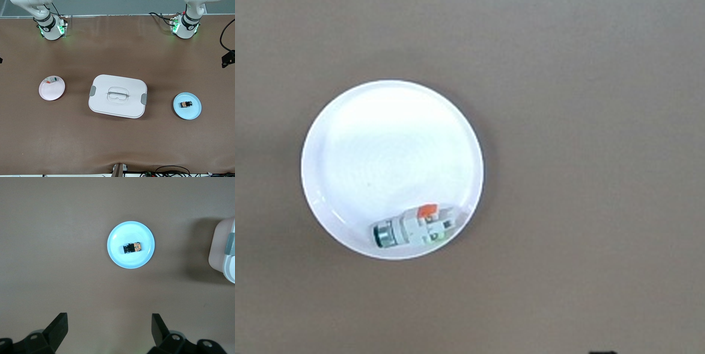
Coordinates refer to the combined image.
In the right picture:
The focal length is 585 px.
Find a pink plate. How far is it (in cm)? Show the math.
Location: (377, 150)
Endpoints: (301, 170), (482, 170)
Size in the image = 482 − 301 = 181 px
True size ≈ 18.3 cm
Depth = focal length × true size ÷ size in the image = 585 × 18.3 ÷ 181 = 59.1 cm
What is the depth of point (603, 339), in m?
0.631
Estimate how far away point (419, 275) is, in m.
0.624
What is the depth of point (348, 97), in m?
0.579
